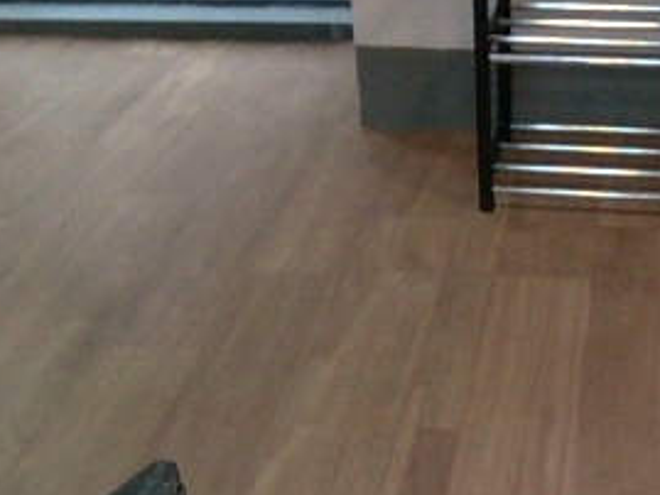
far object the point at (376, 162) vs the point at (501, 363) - the point at (376, 162)
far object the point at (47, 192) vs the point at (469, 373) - the point at (47, 192)
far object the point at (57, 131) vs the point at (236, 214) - the point at (57, 131)
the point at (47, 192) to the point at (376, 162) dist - 0.41 metres
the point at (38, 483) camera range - 0.84 metres
